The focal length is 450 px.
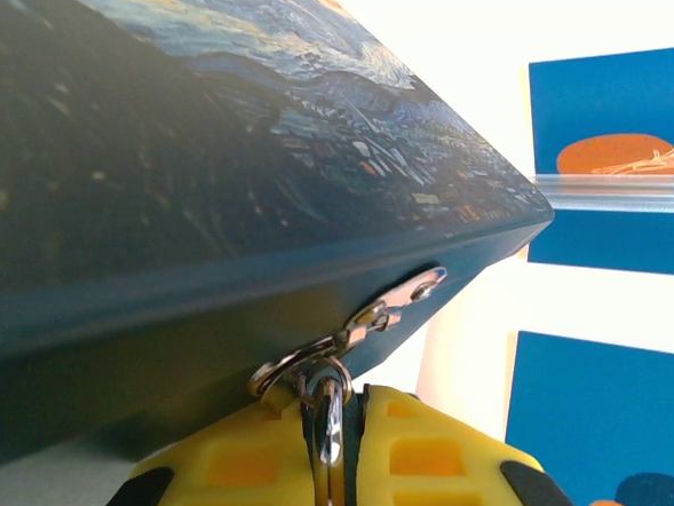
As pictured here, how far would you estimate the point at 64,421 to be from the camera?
4.5 cm

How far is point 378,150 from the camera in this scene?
0.289ft

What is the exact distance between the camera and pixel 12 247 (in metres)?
0.035

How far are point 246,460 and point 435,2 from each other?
51.6cm

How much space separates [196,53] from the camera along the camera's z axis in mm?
70

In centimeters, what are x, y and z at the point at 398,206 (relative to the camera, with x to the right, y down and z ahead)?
(1.1, -0.8, 7.7)

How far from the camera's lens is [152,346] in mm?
43

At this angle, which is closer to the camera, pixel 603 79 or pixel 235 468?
pixel 235 468

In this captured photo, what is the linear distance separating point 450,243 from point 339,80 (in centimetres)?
4.7

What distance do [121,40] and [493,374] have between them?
703 millimetres

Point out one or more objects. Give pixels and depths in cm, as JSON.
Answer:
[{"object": "silver hasp", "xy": [406, 297], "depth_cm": 8.2}, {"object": "key", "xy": [330, 449], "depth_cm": 6.7}]

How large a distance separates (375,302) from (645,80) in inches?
23.27

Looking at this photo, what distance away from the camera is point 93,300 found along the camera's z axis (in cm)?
3.6

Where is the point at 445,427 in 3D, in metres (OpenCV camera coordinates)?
(0.018, 0.028, 0.073)

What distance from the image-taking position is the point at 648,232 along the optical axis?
0.673 metres

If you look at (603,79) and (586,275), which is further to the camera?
(586,275)

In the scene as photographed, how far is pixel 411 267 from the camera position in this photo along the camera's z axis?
0.075 m

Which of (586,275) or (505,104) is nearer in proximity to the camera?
(505,104)
